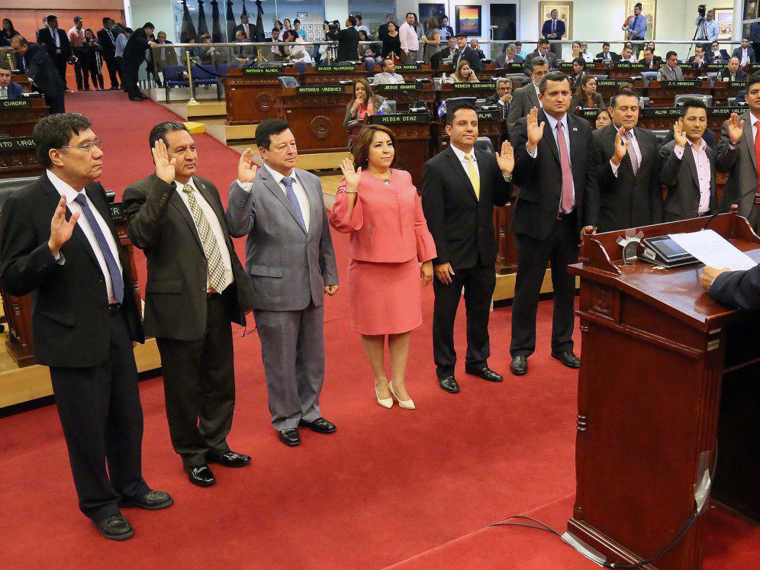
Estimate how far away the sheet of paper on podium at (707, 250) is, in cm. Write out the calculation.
Endpoints: (668, 236), (757, 264)
Physical size: about 25.2 cm
Size in the image = sqrt((757 - 668)^2 + (264 - 236)^2) = 93 px
Focal length: about 790 px
Depth = focal length * physical size / size in the image = 790 * 25.2 / 93 = 214.1 cm
